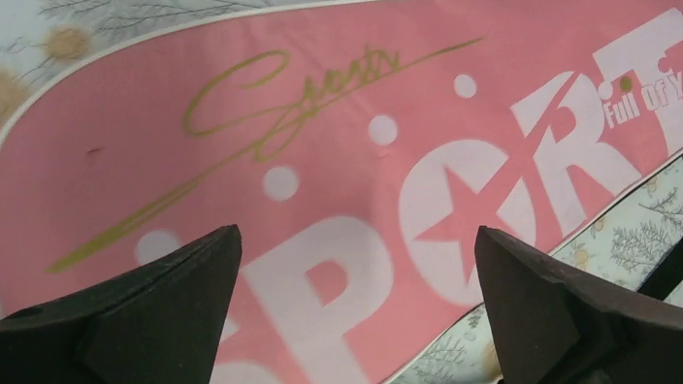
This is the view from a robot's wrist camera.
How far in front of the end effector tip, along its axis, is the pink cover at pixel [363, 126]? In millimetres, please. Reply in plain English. The forward distance from the fingertips along the approach axis to the pink cover is 99 mm.
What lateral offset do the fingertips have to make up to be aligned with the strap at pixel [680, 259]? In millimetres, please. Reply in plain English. The lateral shift required before the jaws line up with the strap at pixel [680, 259] is 267 mm right.
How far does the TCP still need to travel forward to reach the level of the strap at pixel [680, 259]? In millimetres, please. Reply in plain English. In the pointing direction, the distance still to close between the jaws and the strap at pixel [680, 259] is 92 mm.
